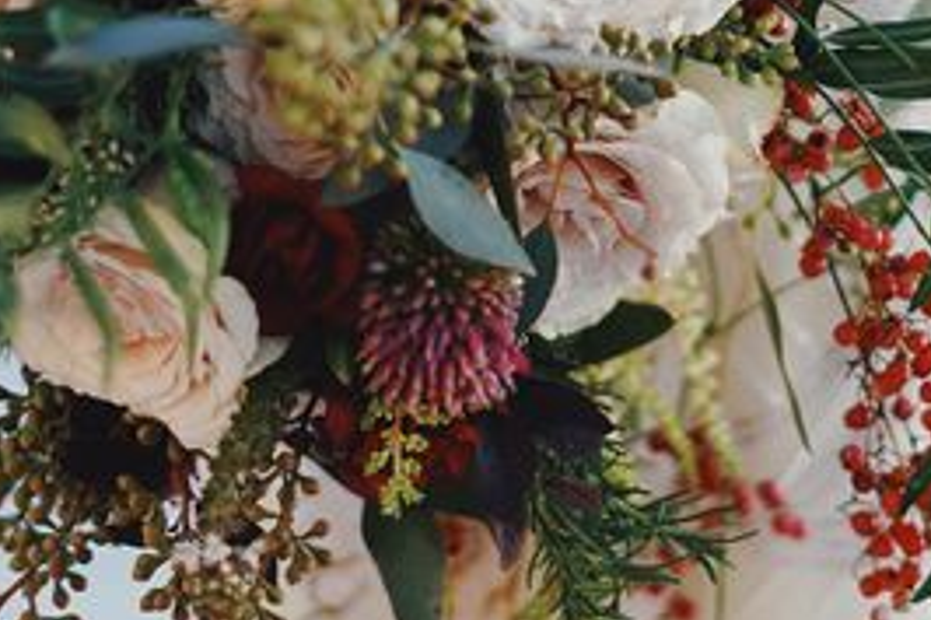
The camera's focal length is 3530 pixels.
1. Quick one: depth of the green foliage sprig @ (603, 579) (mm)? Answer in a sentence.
The green foliage sprig @ (603, 579) is at a depth of 909 mm.
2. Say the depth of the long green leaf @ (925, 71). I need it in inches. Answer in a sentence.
In camera coordinates, the long green leaf @ (925, 71) has a depth of 34.7 in.
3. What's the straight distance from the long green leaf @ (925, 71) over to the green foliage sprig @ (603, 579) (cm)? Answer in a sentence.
The green foliage sprig @ (603, 579) lies at a distance from the long green leaf @ (925, 71) of about 15.7 cm.
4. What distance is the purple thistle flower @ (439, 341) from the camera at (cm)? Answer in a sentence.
From the viewpoint of this photo, the purple thistle flower @ (439, 341) is 81.8 cm away.
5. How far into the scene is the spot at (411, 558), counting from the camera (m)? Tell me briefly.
The spot at (411, 558) sits 0.879 m from the camera.
